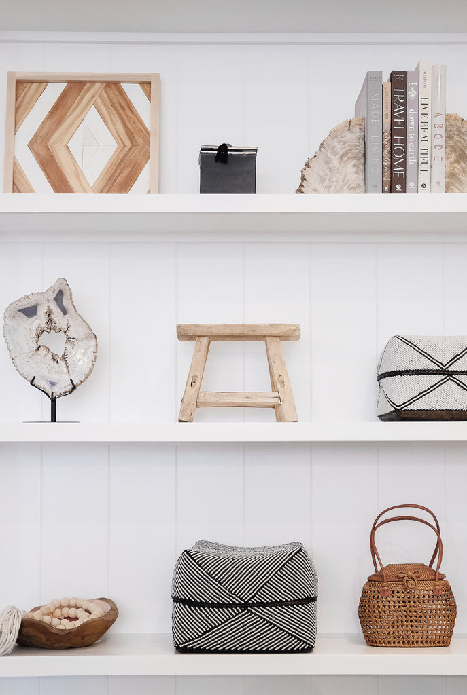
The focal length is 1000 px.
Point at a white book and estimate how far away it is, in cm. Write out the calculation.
Location: (425, 125)
Edges: (425, 60), (425, 193)
Apparent size = 193 − 60 = 133 px
Real size ≈ 30.0 cm
Distance from the camera = focal length × real size / apparent size = 1000 × 30.0 / 133 = 225.6 cm
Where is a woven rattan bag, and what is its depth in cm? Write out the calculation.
Location: (407, 598)
Edges: (404, 504), (408, 646)
Apparent size = √((408 − 404)² + (646 − 504)²) = 142 px
Real size ≈ 31.9 cm
Distance from the camera = focal length × real size / apparent size = 1000 × 31.9 / 142 = 224.6 cm
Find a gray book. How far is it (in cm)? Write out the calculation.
Location: (372, 128)
Edges: (370, 70), (373, 193)
Apparent size = √((373 − 370)² + (193 − 70)²) = 123 px
Real size ≈ 27.8 cm
Distance from the camera = focal length × real size / apparent size = 1000 × 27.8 / 123 = 226.0 cm
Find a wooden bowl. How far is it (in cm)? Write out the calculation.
Location: (65, 636)
Edges: (16, 640), (114, 621)
Apparent size = √((114 − 16)² + (640 − 621)²) = 100 px
Real size ≈ 22.1 cm
Distance from the camera = focal length × real size / apparent size = 1000 × 22.1 / 100 = 221.0 cm
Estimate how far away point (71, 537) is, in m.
2.432
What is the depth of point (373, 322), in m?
2.485
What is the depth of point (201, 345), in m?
2.359
